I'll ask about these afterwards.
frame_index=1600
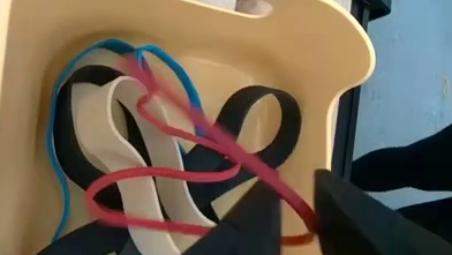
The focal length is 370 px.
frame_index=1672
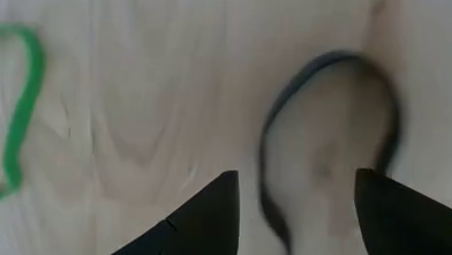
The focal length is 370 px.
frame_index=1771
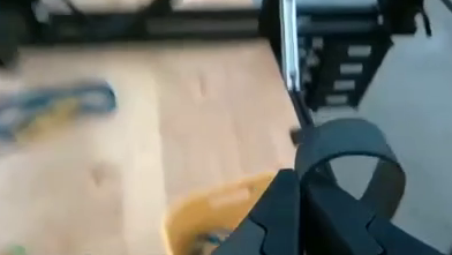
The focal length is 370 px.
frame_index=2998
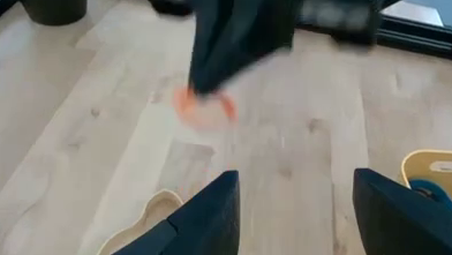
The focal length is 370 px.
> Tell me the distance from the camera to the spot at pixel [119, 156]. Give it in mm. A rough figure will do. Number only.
418
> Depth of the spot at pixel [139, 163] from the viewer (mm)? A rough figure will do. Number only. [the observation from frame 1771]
452
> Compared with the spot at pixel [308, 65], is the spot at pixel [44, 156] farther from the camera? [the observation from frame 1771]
no
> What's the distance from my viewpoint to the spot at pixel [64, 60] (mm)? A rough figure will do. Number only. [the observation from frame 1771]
547
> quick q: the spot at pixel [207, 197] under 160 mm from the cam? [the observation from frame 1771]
no
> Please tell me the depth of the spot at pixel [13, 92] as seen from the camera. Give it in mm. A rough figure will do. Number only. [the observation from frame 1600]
116
